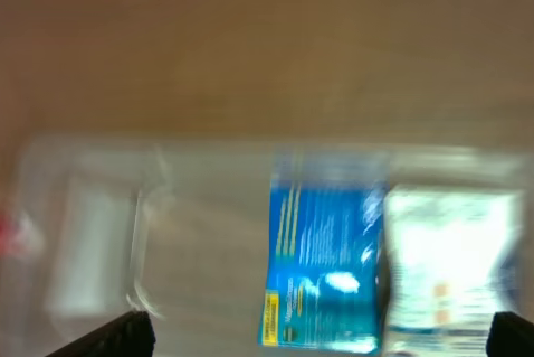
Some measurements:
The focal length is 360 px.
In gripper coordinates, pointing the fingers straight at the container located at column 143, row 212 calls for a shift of 141mm left and 60mm down.
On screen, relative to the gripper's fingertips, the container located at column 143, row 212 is higher.
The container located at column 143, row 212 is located 245mm from the end effector's fingertips.
